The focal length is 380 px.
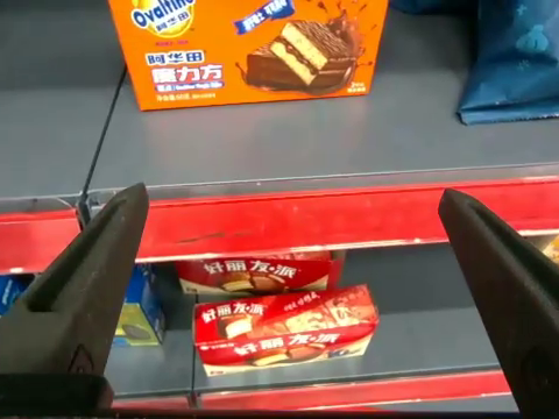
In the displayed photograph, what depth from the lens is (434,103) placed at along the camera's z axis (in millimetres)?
301

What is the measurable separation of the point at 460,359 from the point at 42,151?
26.41 inches

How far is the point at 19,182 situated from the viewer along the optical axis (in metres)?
0.241

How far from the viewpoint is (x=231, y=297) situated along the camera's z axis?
0.663 metres

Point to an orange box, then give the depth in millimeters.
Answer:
[247, 47], 262 millimeters

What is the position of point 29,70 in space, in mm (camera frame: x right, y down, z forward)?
(-223, -124, 332)

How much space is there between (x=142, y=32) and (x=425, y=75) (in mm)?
230

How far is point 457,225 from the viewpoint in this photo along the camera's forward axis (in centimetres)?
11.6

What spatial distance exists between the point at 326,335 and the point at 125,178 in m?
0.390

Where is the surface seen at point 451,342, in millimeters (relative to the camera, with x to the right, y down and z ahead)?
(293, 229, 657)

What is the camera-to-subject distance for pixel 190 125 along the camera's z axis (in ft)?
0.913

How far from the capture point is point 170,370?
1.931ft

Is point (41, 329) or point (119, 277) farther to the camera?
point (119, 277)

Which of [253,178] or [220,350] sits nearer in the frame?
[253,178]

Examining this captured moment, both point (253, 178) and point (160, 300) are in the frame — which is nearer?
point (253, 178)

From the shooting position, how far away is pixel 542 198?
0.843 feet

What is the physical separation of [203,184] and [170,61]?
0.311 feet

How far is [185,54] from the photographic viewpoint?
26.0 cm
